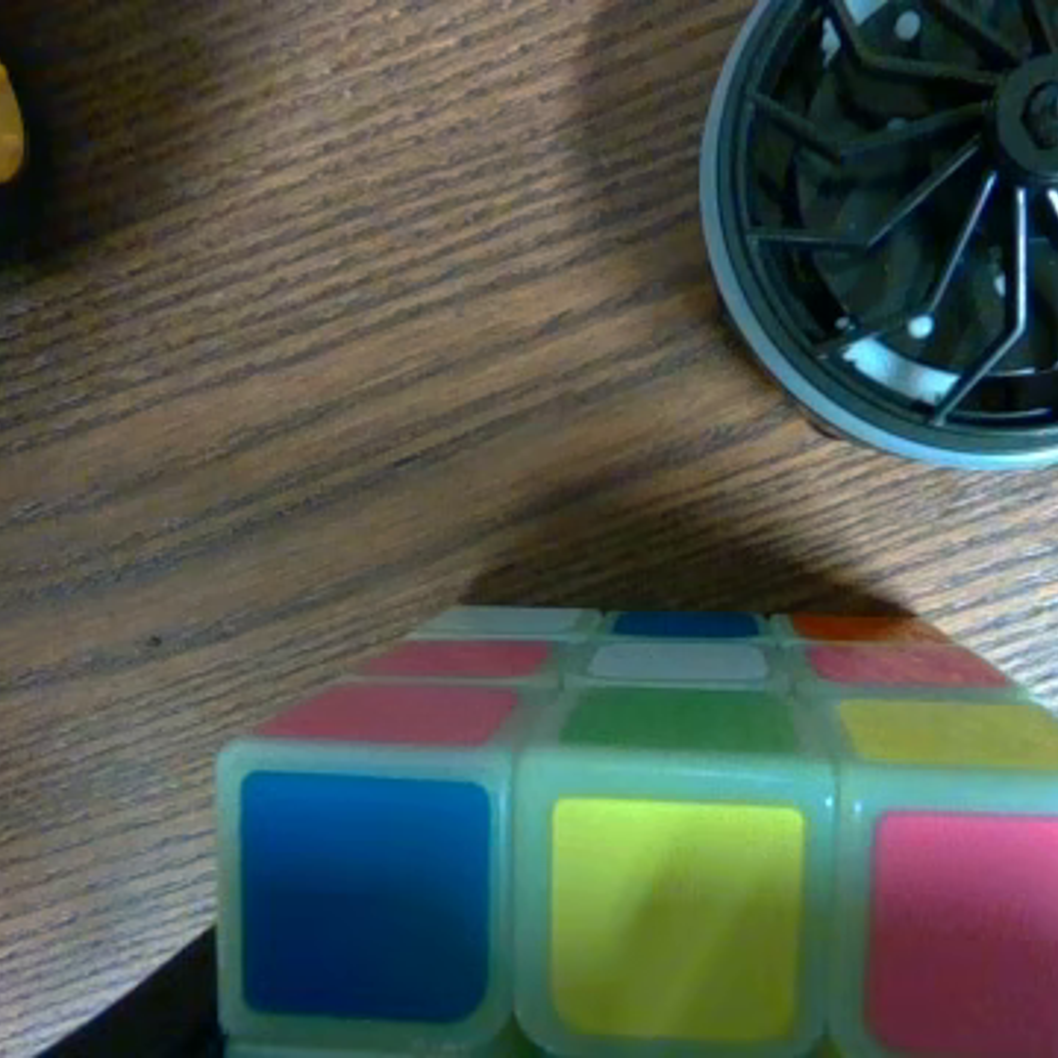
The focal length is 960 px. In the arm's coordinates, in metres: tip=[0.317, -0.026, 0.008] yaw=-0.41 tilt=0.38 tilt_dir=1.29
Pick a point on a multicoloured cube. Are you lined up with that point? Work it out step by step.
Multicoloured cube: pixel (630, 833)
Where the gripper would land: (651, 810)
Gap right in the picture ≈ 0.002 m
Gap up in the picture ≈ 0.018 m, after correcting for the viewing angle (in raw pixels, the point is below the landing spot)
Picture right, in the arm's axes = (cos(yaw), sin(yaw)) = (cos(-0.41), sin(-0.41)) = (0.917, -0.399)
Picture up, in the arm's axes = (-sin(yaw), cos(yaw)) = (0.399, 0.917)
Move = gap right · picture right + gap up · picture up = 0.002 · (0.917, -0.399) + 0.018 · (0.399, 0.917) = (0.009, 0.016) m
Goal = tip + move = (0.317, -0.026) + (0.009, 0.016) = (0.326, -0.010) m
Distance to move = √(0.009² + 0.016²) = 0.018 m
Lined up (within 0.02 m)? 0.018 < 0.02, so yes
